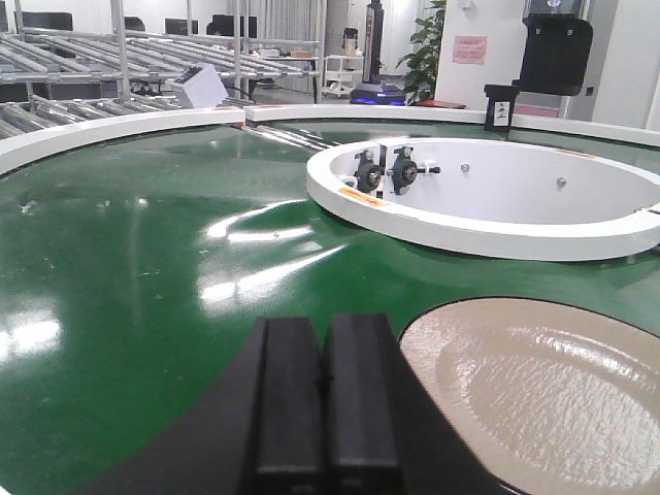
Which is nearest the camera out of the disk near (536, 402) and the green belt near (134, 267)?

the disk

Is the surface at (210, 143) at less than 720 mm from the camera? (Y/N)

N

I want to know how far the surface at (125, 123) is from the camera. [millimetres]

1106 mm

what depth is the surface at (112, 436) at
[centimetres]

31.5 cm

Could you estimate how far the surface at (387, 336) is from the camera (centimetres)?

10.4 cm

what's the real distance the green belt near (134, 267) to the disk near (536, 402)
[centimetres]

39.2 cm

